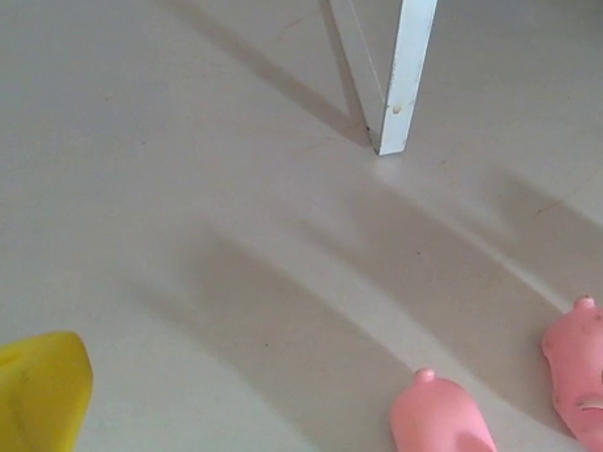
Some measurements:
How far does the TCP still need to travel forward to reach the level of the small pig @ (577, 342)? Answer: 5.9 centimeters
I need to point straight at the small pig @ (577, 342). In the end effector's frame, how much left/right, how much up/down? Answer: right: 7.8 centimeters; down: 5.5 centimeters
